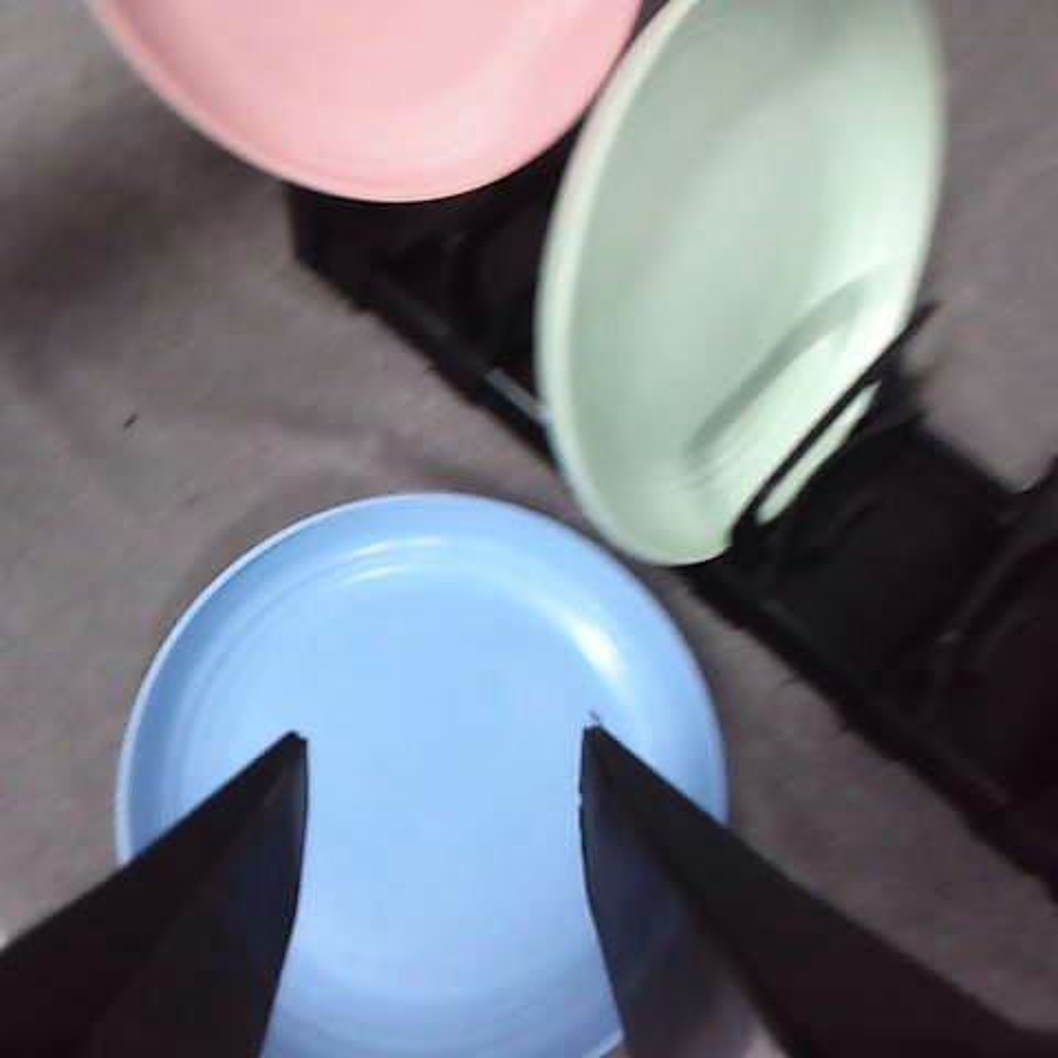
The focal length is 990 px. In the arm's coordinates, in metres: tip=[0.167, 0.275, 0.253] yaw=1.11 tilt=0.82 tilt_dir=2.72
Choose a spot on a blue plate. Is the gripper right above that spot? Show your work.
Blue plate: pixel (439, 638)
Spot straight below the gripper: (459, 917)
Error right in the image ≈ -0.007 m
Error up in the image ≈ 0.096 m
Image right, in the arm's axes = (cos(yaw), sin(yaw)) = (cos(1.11), sin(1.11)) = (0.445, 0.896)
Image up, in the arm's axes = (-sin(yaw), cos(yaw)) = (-0.896, 0.445)
Move = error right * image right + error up * image up = -0.007 * (0.445, 0.896) + 0.096 * (-0.896, 0.445) = (-0.089, 0.036) m
Target = tip + move = (0.167, 0.275) + (-0.089, 0.036) = (0.078, 0.311) m
Distance to move = sqrt((-0.089)^2 + 0.036^2) = 0.096 m
Lined up (within 0.02 m)? 0.096 >= 0.02, so no
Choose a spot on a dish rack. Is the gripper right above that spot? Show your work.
Dish rack: pixel (935, 594)
Spot straight below the gripper: (459, 917)
Error right in the image ≈ 0.181 m
Error up in the image ≈ 0.118 m
Image right, in the arm's axes = (cos(yaw), sin(yaw)) = (cos(1.11), sin(1.11)) = (0.445, 0.896)
Image up, in the arm's axes = (-sin(yaw), cos(yaw)) = (-0.896, 0.445)
Move = error right * image right + error up * image up = 0.181 * (0.445, 0.896) + 0.118 * (-0.896, 0.445) = (-0.025, 0.215) m
Target = tip + move = (0.167, 0.275) + (-0.025, 0.215) = (0.142, 0.490) m
Distance to move = sqrt((-0.025)^2 + 0.215^2) = 0.216 m
Lined up (within 0.02 m)? 0.216 >= 0.02, so no
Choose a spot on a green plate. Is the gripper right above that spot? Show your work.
Green plate: pixel (748, 203)
Spot straight below the gripper: (459, 917)
Error right in the image ≈ 0.099 m
Error up in the image ≈ 0.227 m
Image right, in the arm's axes = (cos(yaw), sin(yaw)) = (cos(1.11), sin(1.11)) = (0.445, 0.896)
Image up, in the arm's axes = (-sin(yaw), cos(yaw)) = (-0.896, 0.445)
Move = error right * image right + error up * image up = 0.099 * (0.445, 0.896) + 0.227 * (-0.896, 0.445) = (-0.159, 0.190) m
Target = tip + move = (0.167, 0.275) + (-0.159, 0.190) = (0.008, 0.465) m
Distance to move = sqrt((-0.159)^2 + 0.190^2) = 0.248 m
Lined up (within 0.02 m)? 0.248 >= 0.02, so no
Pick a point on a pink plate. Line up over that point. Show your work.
Pink plate: pixel (391, 100)
Spot straight below the gripper: (459, 917)
Error right in the image ≈ -0.022 m
Error up in the image ≈ 0.238 m
Image right, in the arm's axes = (cos(yaw), sin(yaw)) = (cos(1.11), sin(1.11)) = (0.445, 0.896)
Image up, in the arm's axes = (-sin(yaw), cos(yaw)) = (-0.896, 0.445)
Move = error right * image right + error up * image up = -0.022 * (0.445, 0.896) + 0.238 * (-0.896, 0.445) = (-0.223, 0.086) m
Target = tip + move = (0.167, 0.275) + (-0.223, 0.086) = (-0.056, 0.361) m
Distance to move = sqrt((-0.223)^2 + 0.086^2) = 0.239 m
Lined up already (within 0.02 m)? 0.239 >= 0.02, so no
